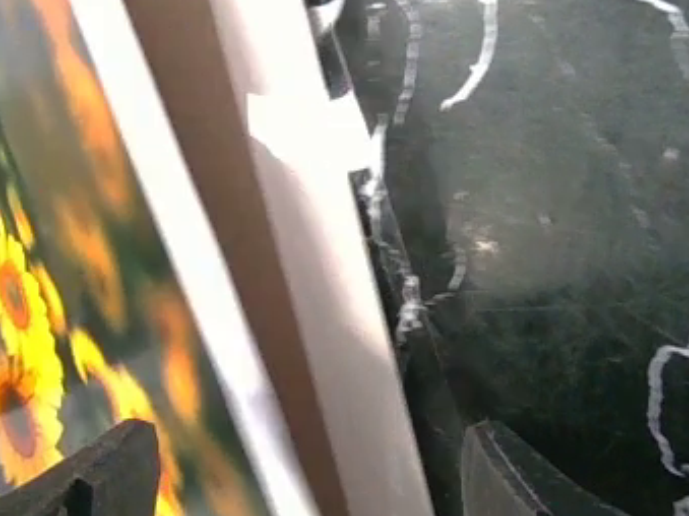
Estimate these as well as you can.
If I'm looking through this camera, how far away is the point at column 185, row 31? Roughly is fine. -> 18 cm
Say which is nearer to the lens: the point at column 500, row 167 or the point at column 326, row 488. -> The point at column 500, row 167
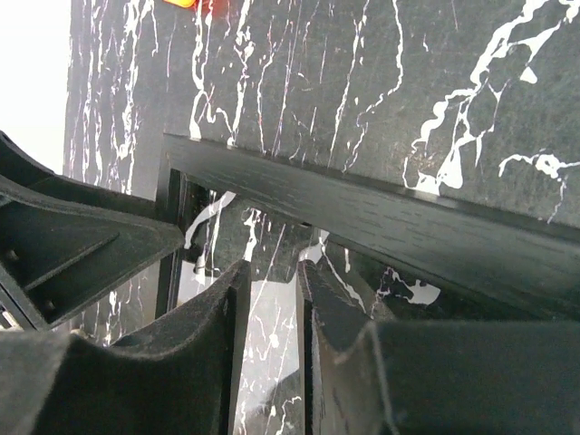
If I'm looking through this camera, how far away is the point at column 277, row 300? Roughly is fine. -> 19 cm
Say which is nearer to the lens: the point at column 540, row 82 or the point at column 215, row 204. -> The point at column 540, row 82
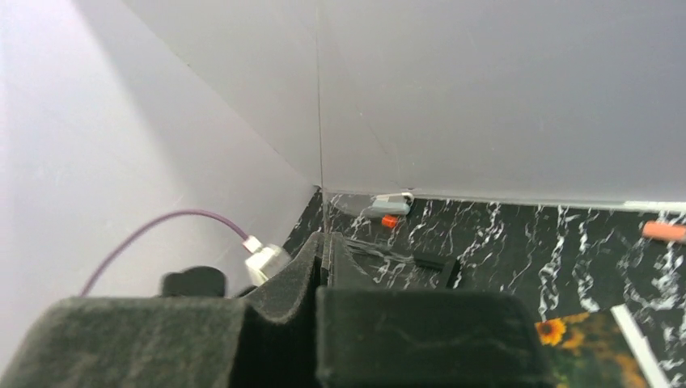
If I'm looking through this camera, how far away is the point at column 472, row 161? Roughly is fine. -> 69 cm
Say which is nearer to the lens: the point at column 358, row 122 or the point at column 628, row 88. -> The point at column 628, row 88
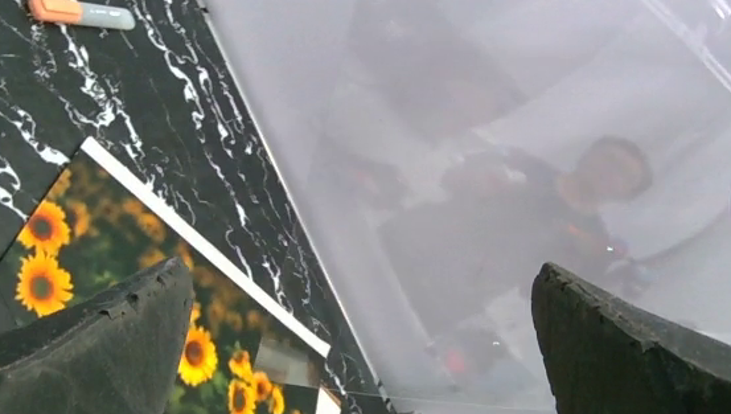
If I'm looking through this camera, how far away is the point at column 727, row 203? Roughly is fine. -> 66 cm
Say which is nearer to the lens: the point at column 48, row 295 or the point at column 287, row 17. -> The point at column 48, row 295
